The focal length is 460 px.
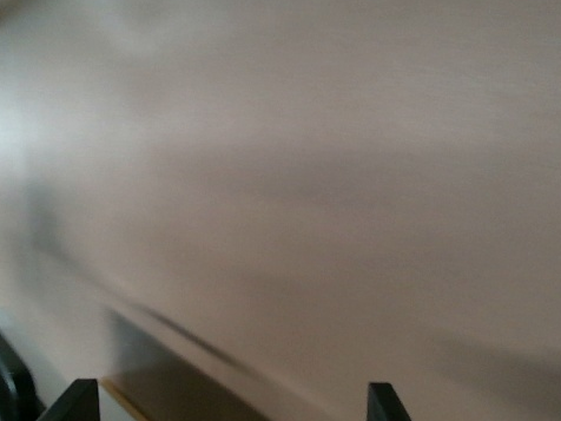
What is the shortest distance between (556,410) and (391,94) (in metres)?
0.158

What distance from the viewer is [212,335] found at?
1.221 ft

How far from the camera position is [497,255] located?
0.200 metres

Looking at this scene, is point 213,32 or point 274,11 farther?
point 213,32

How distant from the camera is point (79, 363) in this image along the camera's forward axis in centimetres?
63.6

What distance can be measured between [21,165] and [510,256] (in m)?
0.735

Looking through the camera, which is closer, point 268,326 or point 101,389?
point 268,326

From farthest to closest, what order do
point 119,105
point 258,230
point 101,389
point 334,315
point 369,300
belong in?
1. point 101,389
2. point 119,105
3. point 258,230
4. point 334,315
5. point 369,300

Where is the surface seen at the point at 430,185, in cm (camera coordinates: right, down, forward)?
(7.1, -1.2, 21.9)

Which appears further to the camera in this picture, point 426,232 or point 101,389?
point 101,389

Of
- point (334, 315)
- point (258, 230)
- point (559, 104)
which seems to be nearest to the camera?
point (559, 104)

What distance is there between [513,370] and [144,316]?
36.3cm

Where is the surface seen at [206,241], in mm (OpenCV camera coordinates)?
(-59, 25, 361)

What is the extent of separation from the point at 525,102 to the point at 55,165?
573 mm

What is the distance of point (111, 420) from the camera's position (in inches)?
19.81

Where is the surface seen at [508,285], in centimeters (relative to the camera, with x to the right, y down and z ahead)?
(9.9, 3.3, 19.8)

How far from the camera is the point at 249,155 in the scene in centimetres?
31.1

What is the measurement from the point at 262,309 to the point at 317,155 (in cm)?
12.1

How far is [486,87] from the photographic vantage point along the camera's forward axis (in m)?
0.196

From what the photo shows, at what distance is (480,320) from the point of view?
0.209m

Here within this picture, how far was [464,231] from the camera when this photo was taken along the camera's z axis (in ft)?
0.689

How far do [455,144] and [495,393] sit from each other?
115mm

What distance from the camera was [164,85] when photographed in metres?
0.380
